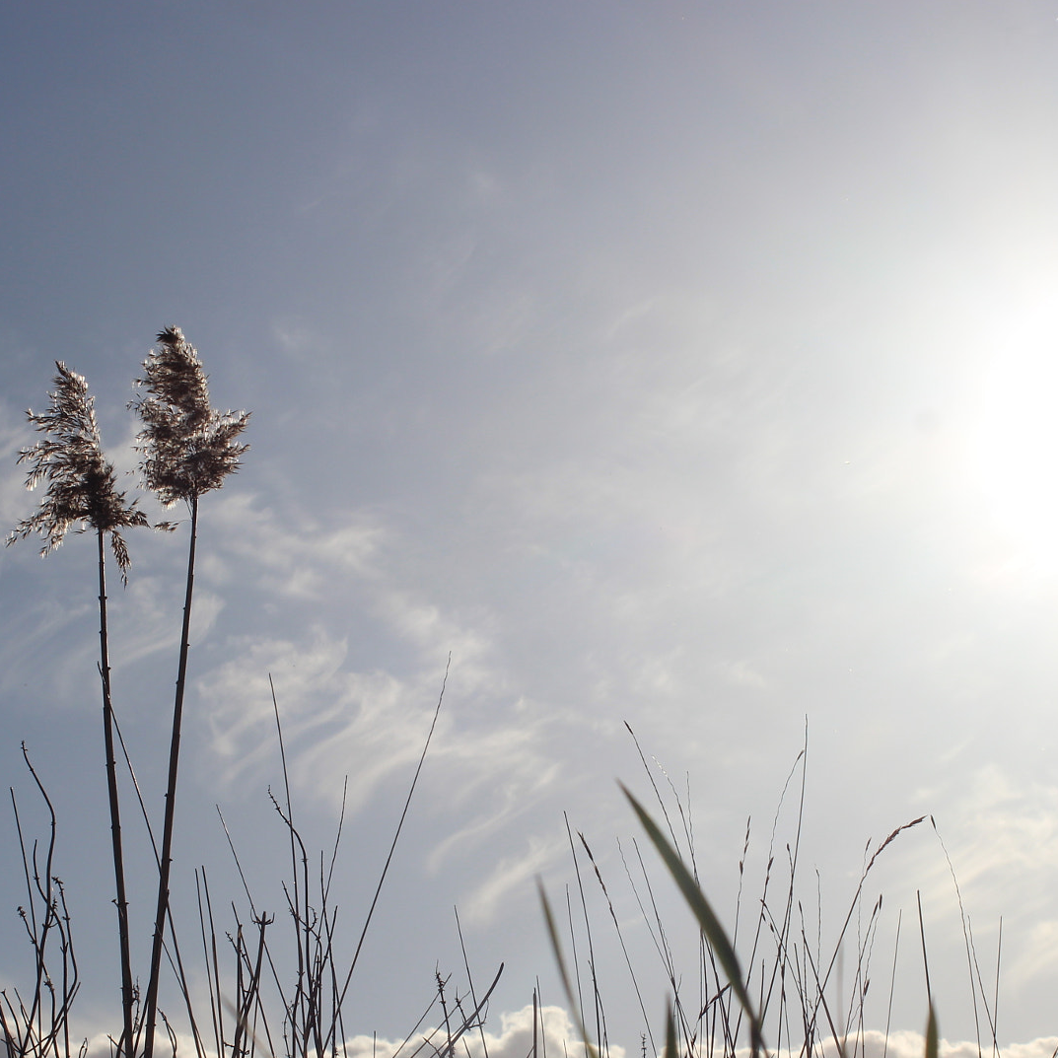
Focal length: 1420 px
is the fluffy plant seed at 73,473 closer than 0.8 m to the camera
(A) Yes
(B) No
B
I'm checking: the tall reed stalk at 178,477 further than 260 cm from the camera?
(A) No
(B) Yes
A
